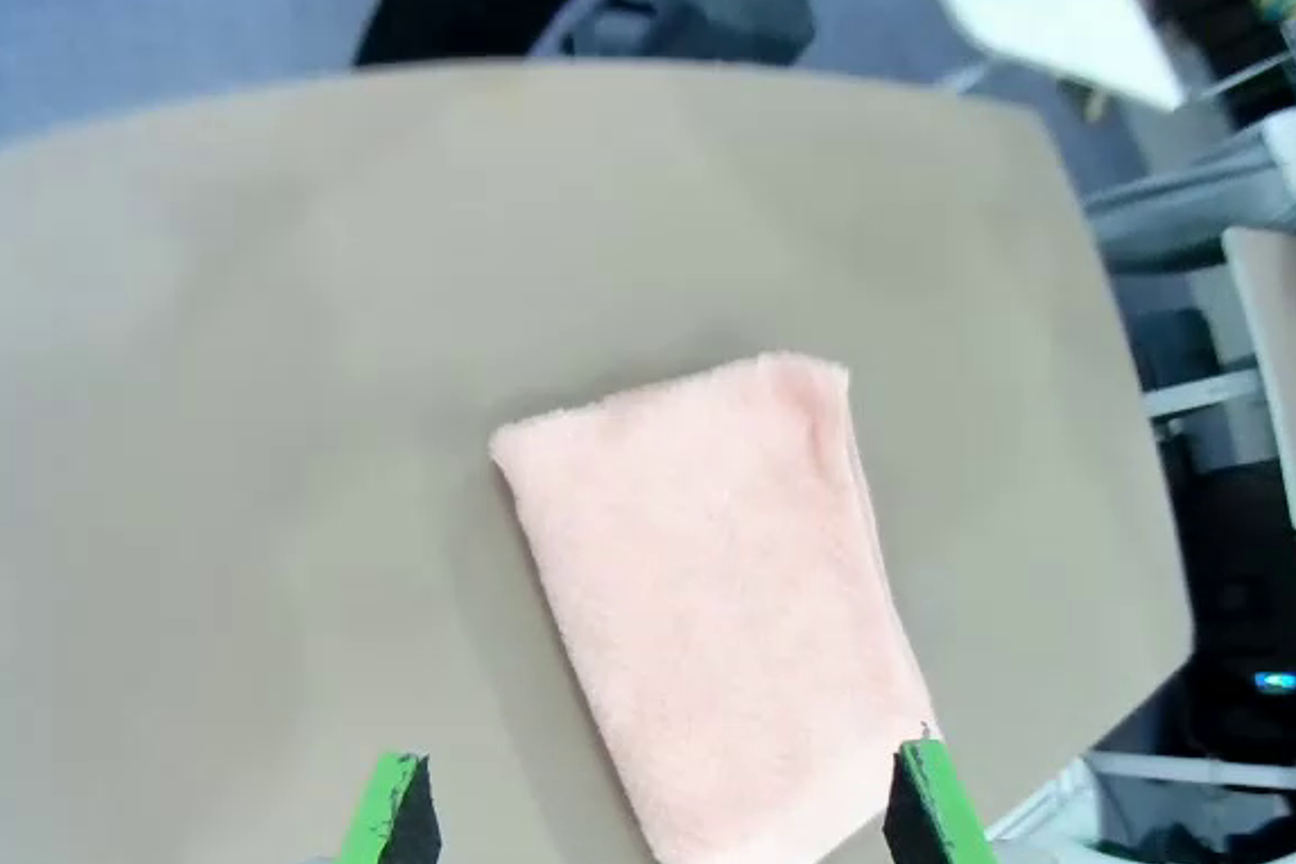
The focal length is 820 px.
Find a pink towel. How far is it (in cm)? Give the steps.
Pixel: (695, 510)
Edge pixels: (658, 385), (833, 844)
Apparent size = sqrt((833 - 658)**2 + (844 - 385)**2) = 491 px
Physical size ~ 25.8 cm
Distance from the camera = focal length * physical size / apparent size = 820 * 25.8 / 491 = 43.1 cm
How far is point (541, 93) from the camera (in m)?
0.454
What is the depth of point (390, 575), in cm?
38.6
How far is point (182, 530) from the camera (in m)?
0.339
